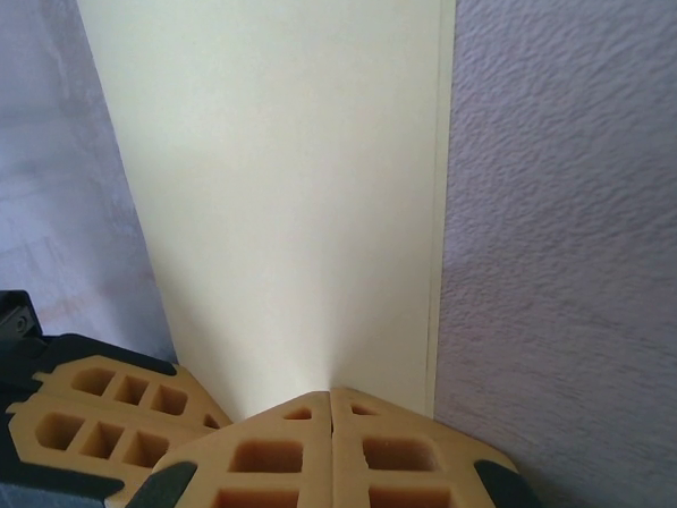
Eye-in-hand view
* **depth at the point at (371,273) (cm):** 7.0
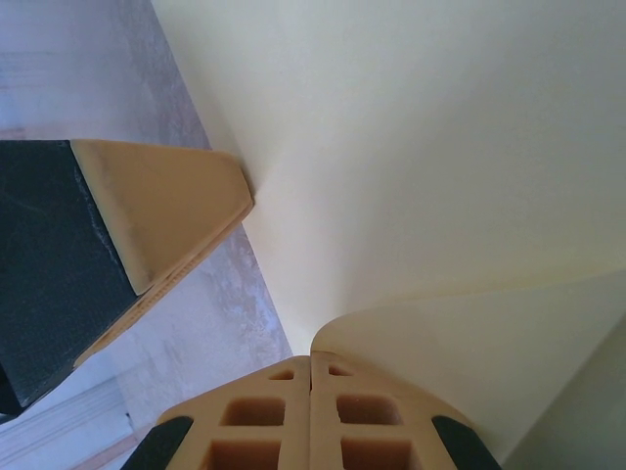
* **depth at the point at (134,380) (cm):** 44.1
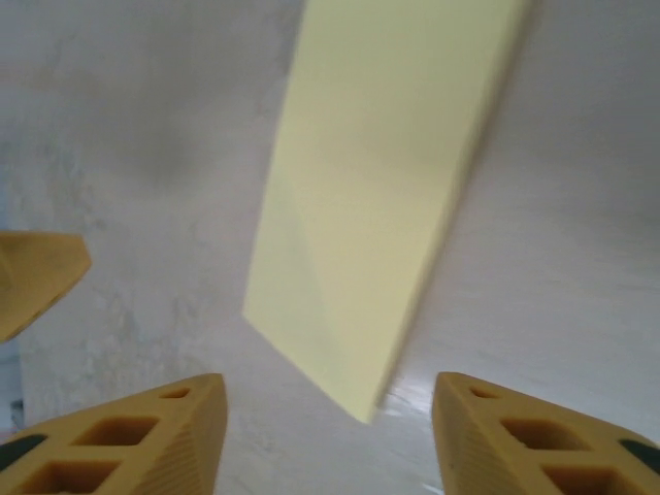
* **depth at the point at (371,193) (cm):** 17.8
